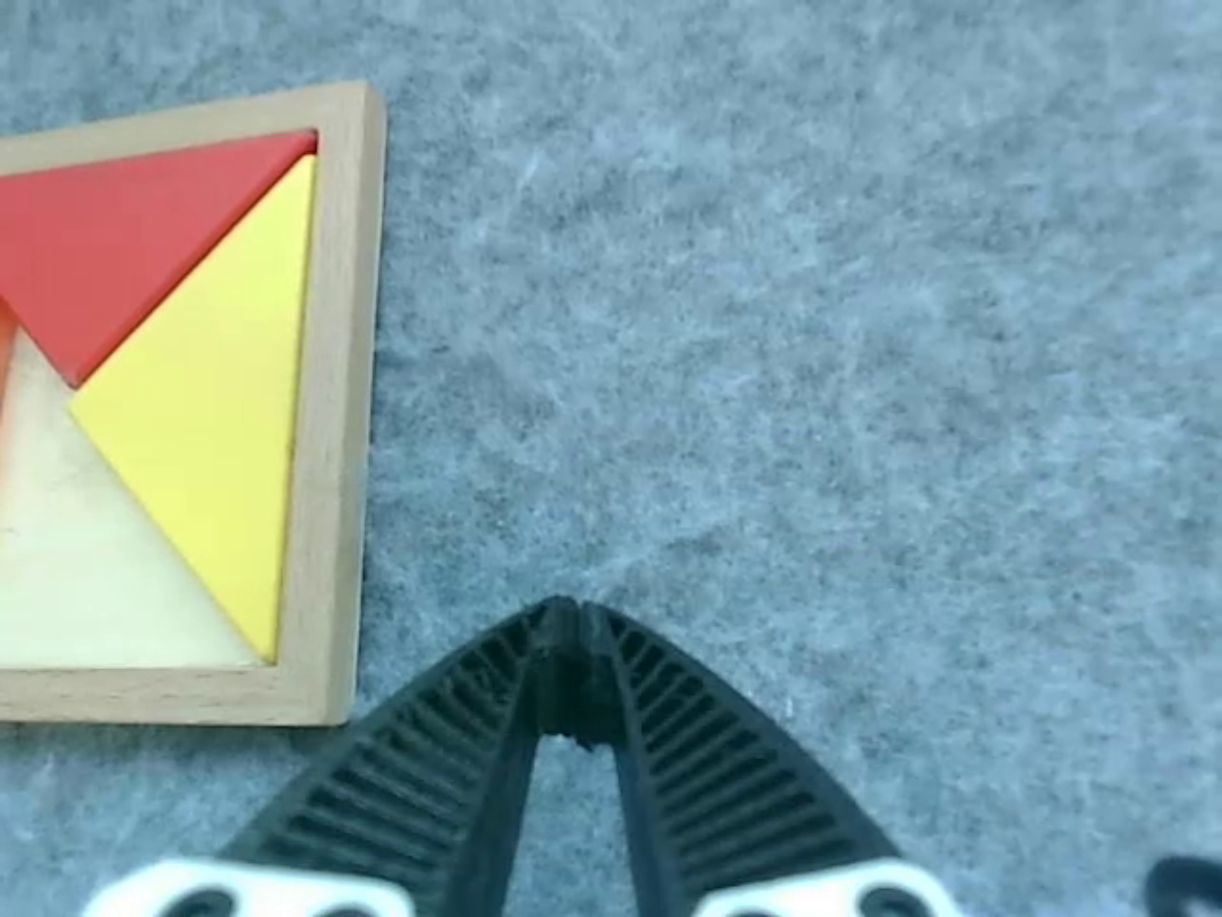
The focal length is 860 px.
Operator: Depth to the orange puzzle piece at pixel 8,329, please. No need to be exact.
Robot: Approx. 18 cm.
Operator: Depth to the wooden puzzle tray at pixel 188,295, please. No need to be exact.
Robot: Approx. 16 cm.
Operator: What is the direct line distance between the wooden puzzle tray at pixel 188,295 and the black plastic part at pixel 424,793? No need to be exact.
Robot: Approx. 12 cm.
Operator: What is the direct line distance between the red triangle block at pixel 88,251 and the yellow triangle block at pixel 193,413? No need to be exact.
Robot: Approx. 4 cm.
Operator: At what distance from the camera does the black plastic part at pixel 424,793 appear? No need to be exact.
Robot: Approx. 9 cm.
